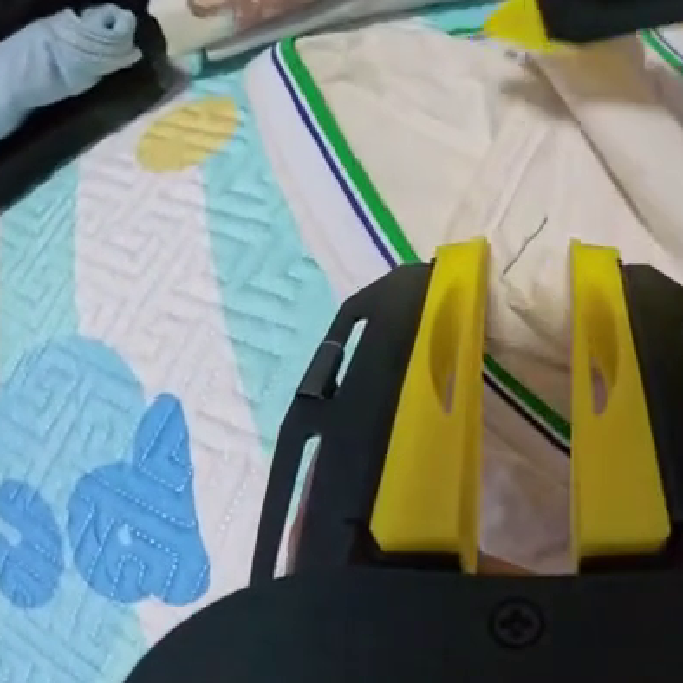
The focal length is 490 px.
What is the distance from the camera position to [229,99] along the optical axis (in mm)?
357

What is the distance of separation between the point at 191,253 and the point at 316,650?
285 millimetres

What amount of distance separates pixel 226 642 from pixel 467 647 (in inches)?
1.19

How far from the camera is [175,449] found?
26.9 cm

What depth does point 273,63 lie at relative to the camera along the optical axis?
0.296 meters

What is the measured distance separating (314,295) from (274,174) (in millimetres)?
95

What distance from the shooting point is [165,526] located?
25.6cm

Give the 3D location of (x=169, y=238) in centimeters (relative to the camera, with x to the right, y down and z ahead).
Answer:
(-11.6, -6.2, 31.9)

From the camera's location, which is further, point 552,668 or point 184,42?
point 184,42

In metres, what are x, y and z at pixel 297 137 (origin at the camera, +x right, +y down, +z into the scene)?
(-0.032, -0.117, 0.280)

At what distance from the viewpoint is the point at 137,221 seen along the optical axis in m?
0.330

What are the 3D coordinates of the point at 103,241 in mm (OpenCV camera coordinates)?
(-170, -60, 330)

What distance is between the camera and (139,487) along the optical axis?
0.873ft

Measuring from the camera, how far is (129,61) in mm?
322

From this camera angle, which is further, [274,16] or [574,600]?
[274,16]

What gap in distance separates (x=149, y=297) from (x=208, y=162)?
4.07 inches

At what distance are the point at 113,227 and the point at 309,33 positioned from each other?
211mm

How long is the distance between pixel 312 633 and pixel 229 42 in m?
0.400

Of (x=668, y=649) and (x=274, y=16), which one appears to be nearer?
(x=668, y=649)

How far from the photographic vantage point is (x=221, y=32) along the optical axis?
33.3cm

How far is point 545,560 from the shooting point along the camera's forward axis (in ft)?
0.657
